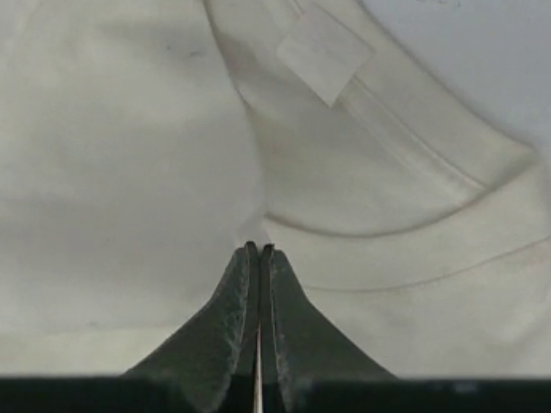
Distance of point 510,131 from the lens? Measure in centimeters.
21.7 cm
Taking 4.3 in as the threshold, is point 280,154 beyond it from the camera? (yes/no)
yes
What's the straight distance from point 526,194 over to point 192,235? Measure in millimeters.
128 mm
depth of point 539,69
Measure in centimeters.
21.1 cm
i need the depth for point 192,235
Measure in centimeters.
25.3 cm
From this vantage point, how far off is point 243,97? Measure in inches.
9.7 in
